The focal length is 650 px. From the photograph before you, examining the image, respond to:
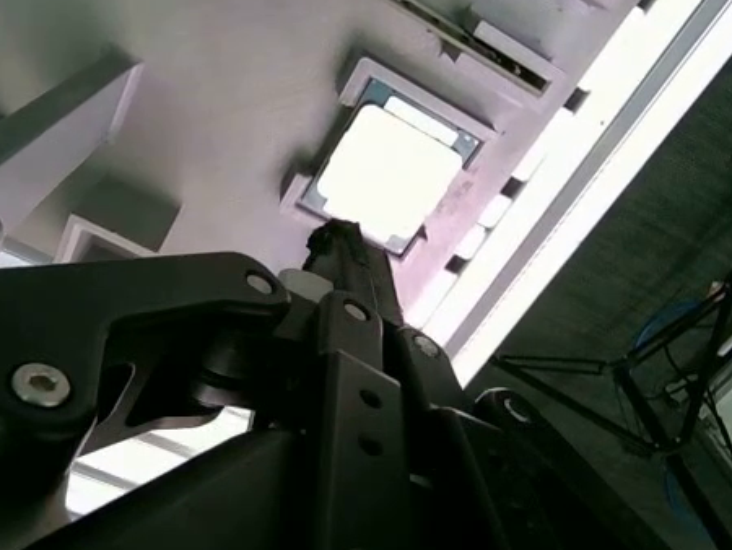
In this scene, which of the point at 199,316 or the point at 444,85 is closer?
the point at 199,316

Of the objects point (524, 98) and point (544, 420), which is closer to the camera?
point (544, 420)

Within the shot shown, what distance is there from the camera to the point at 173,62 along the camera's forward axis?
0.760ft

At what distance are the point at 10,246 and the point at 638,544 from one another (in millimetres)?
268

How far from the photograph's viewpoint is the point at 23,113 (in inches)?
6.36

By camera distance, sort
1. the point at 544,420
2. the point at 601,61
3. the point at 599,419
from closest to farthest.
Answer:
the point at 544,420, the point at 601,61, the point at 599,419

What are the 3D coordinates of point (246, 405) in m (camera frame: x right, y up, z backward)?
(-0.021, -0.023, -0.112)

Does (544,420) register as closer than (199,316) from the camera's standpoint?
No

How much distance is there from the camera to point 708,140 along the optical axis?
1.146 metres

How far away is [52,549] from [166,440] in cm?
28.6

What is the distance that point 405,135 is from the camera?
23.3 cm

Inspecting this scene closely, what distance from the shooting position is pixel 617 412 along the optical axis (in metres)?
1.384

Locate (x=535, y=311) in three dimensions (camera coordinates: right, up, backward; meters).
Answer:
(0.330, -0.073, -1.297)

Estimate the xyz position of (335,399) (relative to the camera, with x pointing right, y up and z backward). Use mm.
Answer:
(-4, -18, -92)

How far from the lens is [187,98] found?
0.238m

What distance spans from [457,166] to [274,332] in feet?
0.470

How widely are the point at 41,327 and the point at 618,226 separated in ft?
4.089

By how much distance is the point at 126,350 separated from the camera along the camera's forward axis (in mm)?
93

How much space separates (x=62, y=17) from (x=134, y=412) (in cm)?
18.0

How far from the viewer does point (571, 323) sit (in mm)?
1314

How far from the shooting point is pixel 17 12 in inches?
8.70

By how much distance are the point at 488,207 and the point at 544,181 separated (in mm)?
24

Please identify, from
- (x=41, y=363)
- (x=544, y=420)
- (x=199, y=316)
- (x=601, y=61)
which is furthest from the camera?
(x=601, y=61)
